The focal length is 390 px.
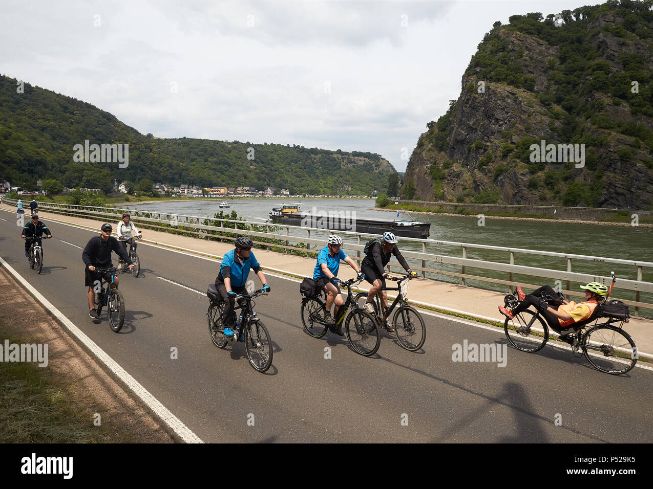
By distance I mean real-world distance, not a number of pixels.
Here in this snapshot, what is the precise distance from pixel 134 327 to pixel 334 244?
4384 millimetres

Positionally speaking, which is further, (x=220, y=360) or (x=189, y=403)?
(x=220, y=360)

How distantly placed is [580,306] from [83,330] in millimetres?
8768

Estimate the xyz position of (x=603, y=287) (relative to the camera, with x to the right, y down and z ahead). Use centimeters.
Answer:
(422, 65, 592)

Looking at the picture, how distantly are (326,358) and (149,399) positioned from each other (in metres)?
2.65

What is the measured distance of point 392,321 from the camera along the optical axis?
6936 mm

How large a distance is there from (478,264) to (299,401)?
7.95m

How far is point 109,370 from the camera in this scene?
19.0 feet

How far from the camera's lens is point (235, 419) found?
4.47 metres

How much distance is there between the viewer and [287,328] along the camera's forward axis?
7816mm

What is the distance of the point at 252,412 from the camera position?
15.1ft

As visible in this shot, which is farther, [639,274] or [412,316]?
[639,274]

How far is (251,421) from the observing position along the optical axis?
440cm

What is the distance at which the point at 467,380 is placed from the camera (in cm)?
552

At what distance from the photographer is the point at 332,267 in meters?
7.08

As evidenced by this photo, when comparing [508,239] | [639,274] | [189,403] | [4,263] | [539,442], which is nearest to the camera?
[539,442]

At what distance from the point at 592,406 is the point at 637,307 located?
5.08 metres

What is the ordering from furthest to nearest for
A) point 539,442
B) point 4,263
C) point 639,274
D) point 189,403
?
point 4,263, point 639,274, point 189,403, point 539,442

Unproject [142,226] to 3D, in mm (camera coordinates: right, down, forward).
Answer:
(-13752, -1348, 29191)

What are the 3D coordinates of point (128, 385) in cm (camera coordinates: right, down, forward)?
(-268, 191, 530)

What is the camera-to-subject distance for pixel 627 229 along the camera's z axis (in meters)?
60.6

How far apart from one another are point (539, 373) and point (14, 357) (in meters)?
8.02

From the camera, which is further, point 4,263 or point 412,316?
point 4,263
